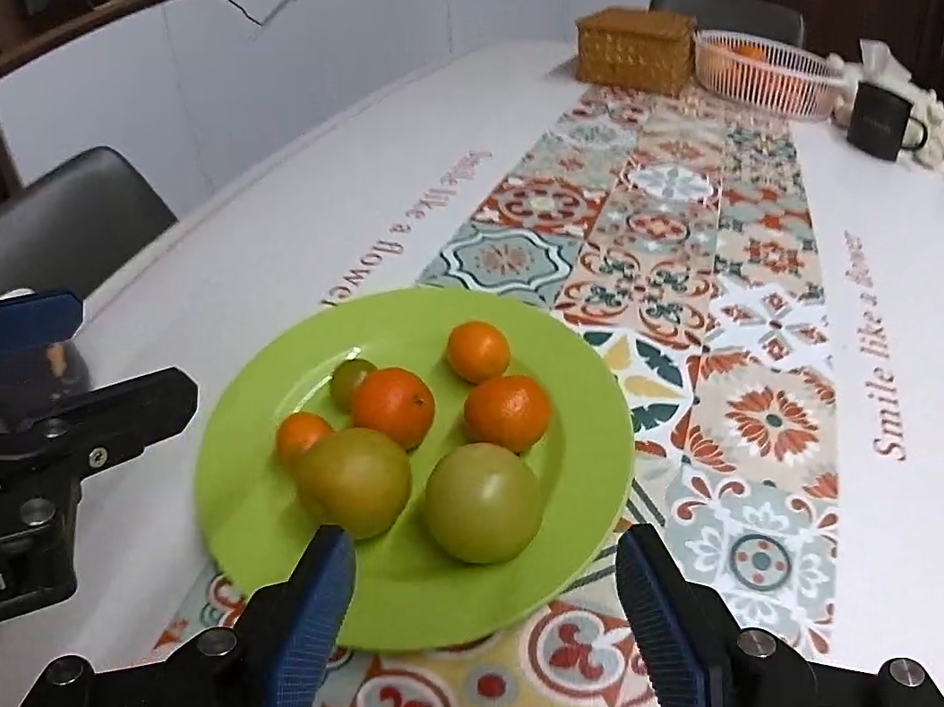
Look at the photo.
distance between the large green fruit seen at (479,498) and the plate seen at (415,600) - 0.051 m
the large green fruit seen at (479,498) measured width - 0.048 m
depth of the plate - 0.212 m
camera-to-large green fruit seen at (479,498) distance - 0.210 m
